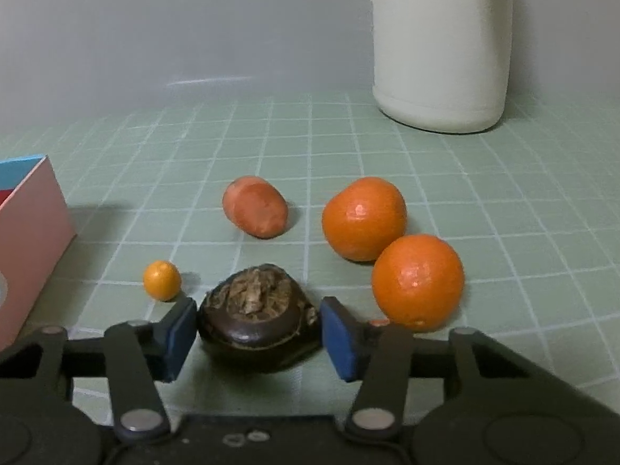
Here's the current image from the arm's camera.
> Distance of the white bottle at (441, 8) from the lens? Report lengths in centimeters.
23.7 centimeters.
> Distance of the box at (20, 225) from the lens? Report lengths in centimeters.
18.2 centimeters.
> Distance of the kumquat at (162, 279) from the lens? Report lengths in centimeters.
17.8 centimeters.
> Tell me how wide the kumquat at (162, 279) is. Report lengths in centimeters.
1.9 centimeters.
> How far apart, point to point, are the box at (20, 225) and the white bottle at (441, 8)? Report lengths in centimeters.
30.8 centimeters.
